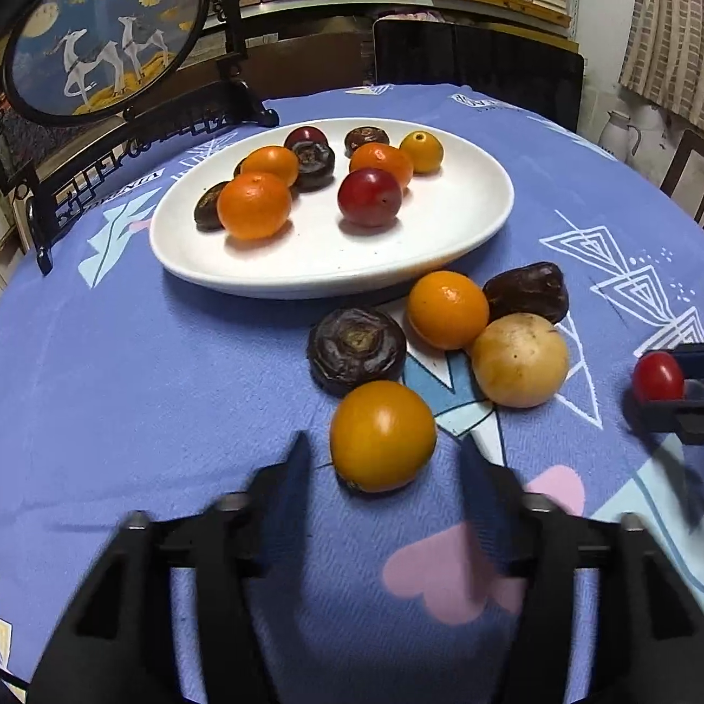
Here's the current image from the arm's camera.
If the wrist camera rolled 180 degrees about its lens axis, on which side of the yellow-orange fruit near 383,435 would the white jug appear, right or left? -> left
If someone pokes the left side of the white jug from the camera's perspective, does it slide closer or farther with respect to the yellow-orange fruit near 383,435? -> farther
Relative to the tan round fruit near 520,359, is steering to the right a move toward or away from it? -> toward
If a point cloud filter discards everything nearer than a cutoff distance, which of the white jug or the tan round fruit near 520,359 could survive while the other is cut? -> the white jug
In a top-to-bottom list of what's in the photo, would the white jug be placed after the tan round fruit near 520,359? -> no
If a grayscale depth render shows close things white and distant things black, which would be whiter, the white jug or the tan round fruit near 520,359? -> the tan round fruit
